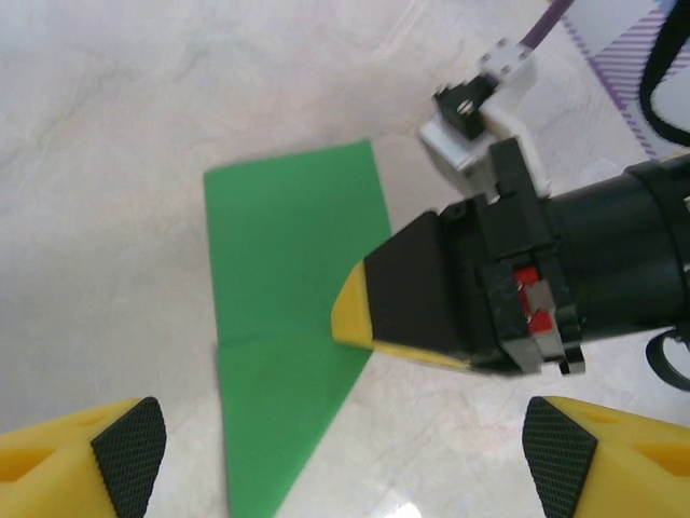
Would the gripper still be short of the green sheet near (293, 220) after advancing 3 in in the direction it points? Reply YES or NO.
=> YES
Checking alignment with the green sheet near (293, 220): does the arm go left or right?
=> Left
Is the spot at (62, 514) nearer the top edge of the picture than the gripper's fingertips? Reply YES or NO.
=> NO
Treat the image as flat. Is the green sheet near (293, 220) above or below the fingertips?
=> Above
